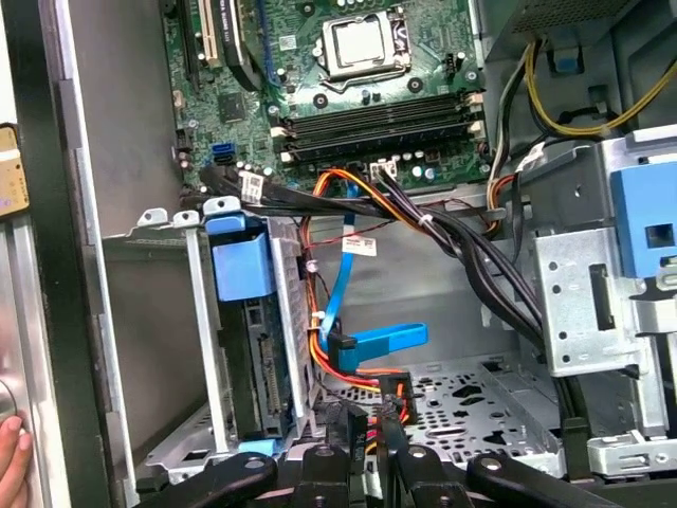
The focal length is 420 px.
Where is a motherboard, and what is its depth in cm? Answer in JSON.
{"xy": [292, 90], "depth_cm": 33.1}
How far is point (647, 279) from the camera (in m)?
0.177
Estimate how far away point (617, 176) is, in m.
0.172
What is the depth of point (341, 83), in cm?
32.9
